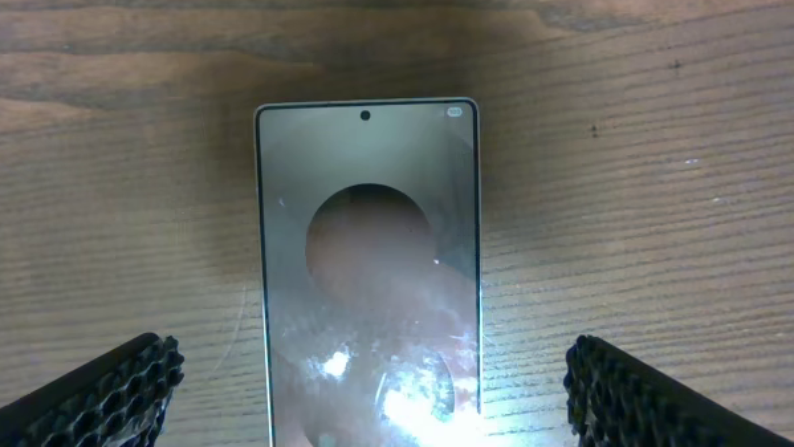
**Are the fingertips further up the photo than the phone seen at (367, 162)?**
no

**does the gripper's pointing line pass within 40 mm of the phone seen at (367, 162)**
yes

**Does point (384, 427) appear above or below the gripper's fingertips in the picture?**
below

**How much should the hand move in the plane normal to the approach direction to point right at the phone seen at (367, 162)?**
left 1 mm, then up 23 mm

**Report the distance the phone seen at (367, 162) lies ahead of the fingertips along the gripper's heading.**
66 mm

